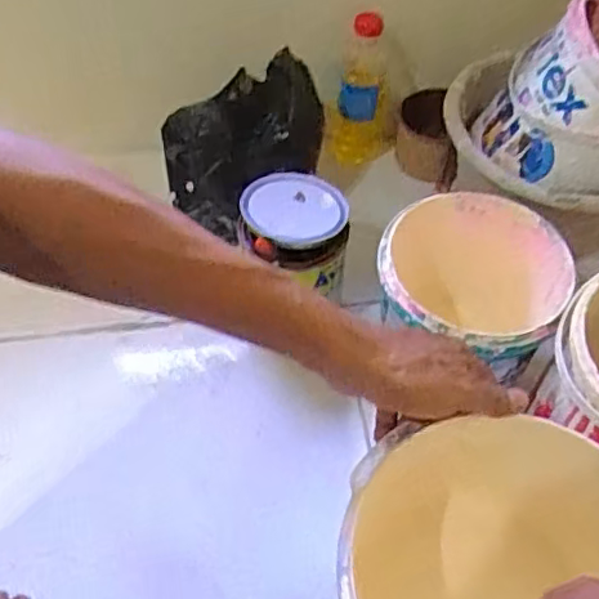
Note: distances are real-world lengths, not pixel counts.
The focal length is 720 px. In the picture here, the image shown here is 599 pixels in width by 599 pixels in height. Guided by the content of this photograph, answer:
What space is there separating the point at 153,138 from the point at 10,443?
0.396m

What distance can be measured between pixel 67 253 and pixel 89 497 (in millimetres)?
352

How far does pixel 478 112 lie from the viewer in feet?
2.638

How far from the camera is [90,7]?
0.692m

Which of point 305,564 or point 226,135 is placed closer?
point 305,564

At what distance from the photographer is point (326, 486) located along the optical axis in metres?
0.642

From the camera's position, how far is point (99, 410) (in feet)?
2.301

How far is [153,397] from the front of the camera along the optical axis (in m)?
0.708

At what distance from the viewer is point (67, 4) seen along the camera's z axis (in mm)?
689

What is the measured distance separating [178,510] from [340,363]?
0.288 metres

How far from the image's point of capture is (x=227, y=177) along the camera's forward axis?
0.776 m

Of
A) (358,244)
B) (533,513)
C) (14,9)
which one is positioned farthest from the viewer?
(358,244)

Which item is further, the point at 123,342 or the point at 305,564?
the point at 123,342

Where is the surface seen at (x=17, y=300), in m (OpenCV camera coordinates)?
(-0.288, 0.001, 0.741)

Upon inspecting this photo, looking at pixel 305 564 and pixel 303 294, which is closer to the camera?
pixel 303 294

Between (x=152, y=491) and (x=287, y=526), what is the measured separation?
128mm

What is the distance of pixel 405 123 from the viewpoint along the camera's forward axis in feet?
2.981

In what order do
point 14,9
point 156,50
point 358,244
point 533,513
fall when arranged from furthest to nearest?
point 358,244 > point 156,50 > point 14,9 > point 533,513

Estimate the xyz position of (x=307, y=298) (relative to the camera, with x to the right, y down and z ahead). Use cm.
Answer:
(0.4, -0.1, 41.8)

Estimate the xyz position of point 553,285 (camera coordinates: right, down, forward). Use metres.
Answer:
(0.226, -0.013, 0.643)

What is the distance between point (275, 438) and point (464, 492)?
18.8 cm

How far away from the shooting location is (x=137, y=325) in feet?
2.459

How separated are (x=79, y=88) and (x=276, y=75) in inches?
8.58
